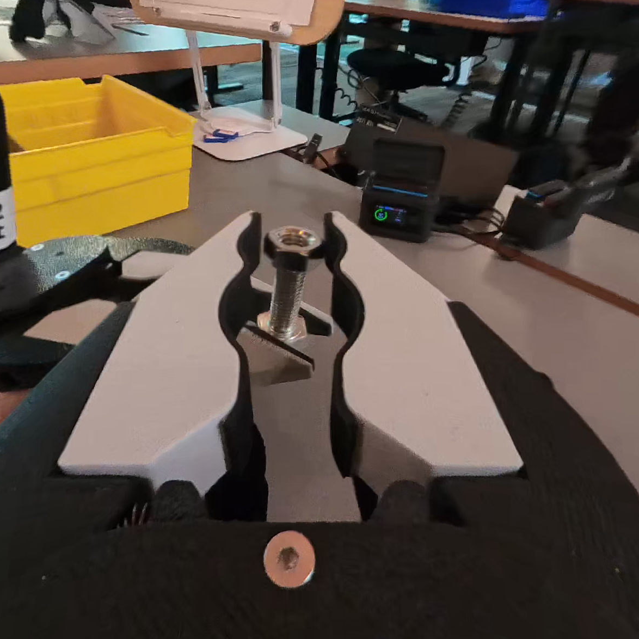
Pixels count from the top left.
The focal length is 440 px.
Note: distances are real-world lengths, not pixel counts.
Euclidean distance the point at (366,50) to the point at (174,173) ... 101.6 in
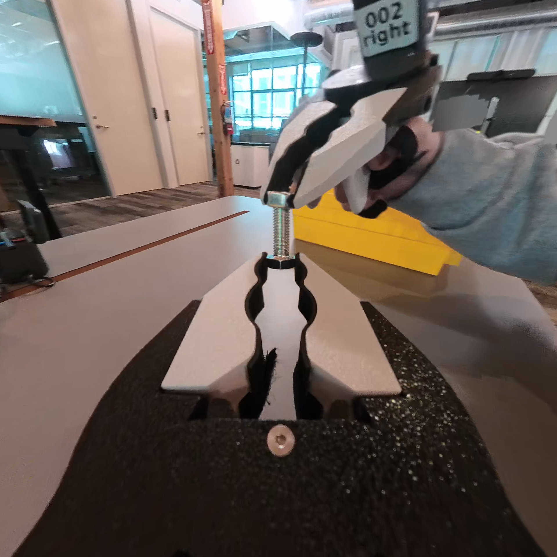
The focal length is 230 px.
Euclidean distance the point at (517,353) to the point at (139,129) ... 188.5 in
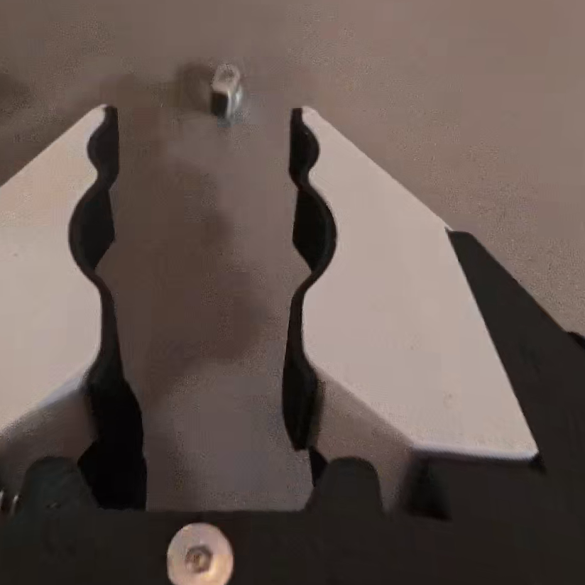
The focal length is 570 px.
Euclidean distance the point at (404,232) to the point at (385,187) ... 0.5 in
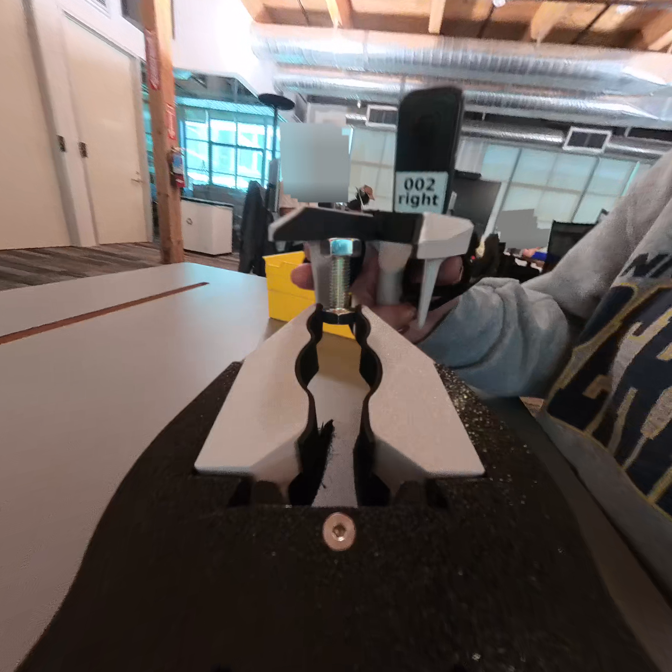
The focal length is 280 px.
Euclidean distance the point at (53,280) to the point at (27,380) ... 118.8 in
